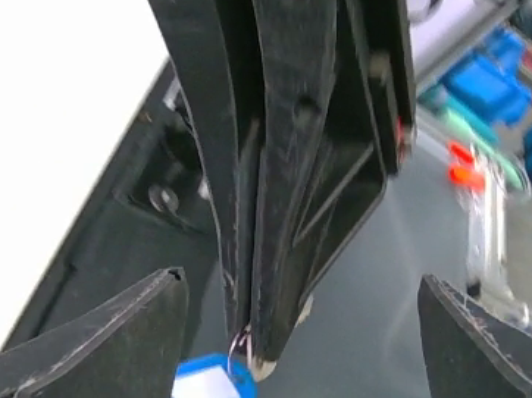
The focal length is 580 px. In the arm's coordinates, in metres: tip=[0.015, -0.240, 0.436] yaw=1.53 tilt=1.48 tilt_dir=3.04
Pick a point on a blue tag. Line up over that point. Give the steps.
Blue tag: pixel (209, 394)
Where the gripper would land: (225, 331)
Offset right in the image ≈ 0.006 m, ignoring height (the point only appears left of the landing spot because of the viewpoint)
Offset up in the image ≈ -0.014 m
Image right, in the arm's axes = (cos(yaw), sin(yaw)) = (cos(1.53), sin(1.53)) = (0.041, 0.999)
Image up, in the arm's axes = (-sin(yaw), cos(yaw)) = (-0.999, 0.041)
Move = offset right × image right + offset up × image up = 0.006 × (0.041, 0.999) + (-0.014) × (-0.999, 0.041) = (0.014, 0.005) m
New position = tip + move = (0.015, -0.240) + (0.014, 0.005) = (0.029, -0.235) m
Distance to move = √(0.014² + 0.005²) = 0.015 m
Lined up to begin with (within 0.02 m)? 0.015 < 0.02, so yes
